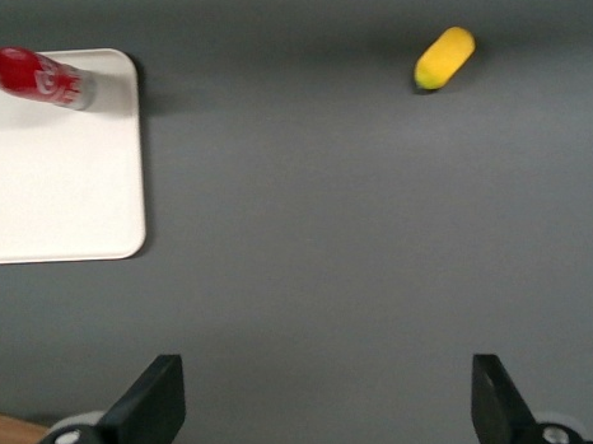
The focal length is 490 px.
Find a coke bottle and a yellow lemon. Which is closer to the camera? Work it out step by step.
Coke bottle: at (18, 76), depth ≈ 49.1 cm
Yellow lemon: at (446, 59), depth ≈ 57.4 cm
Comparison: 49.1 < 57.4
Closer to the camera: coke bottle
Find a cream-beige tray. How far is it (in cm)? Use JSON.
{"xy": [15, 182], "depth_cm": 62.9}
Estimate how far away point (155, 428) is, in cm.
12.2
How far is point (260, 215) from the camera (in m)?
0.629
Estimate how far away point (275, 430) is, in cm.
63.9
